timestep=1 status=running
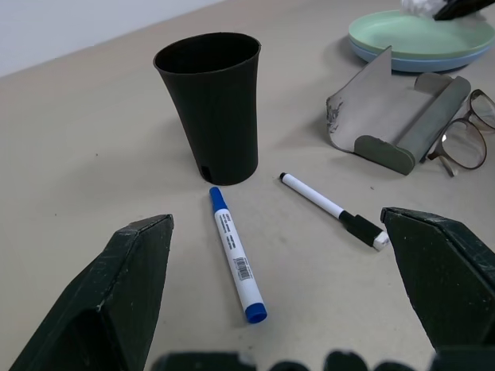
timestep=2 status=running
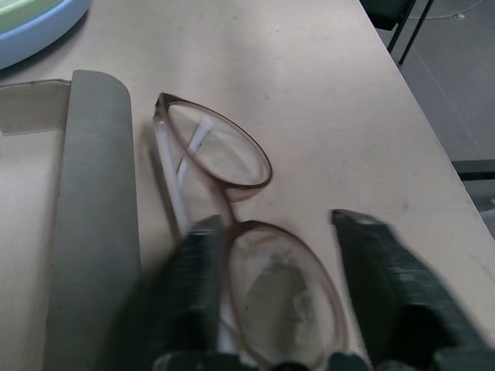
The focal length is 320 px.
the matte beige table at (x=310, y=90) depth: 16.1 centimeters
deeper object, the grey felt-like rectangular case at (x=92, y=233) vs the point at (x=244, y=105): The point at (x=244, y=105)
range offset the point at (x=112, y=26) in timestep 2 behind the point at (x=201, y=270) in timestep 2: 10.7 centimeters
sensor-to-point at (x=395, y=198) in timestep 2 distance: 13.0 centimeters
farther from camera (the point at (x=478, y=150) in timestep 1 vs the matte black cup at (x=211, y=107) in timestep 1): The point at (x=478, y=150) in timestep 1
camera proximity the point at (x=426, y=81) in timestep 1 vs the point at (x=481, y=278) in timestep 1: The point at (x=481, y=278) in timestep 1
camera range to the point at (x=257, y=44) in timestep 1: 22.0 centimeters
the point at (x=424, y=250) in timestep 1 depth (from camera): 8.2 centimeters
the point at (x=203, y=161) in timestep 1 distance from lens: 25.3 centimeters
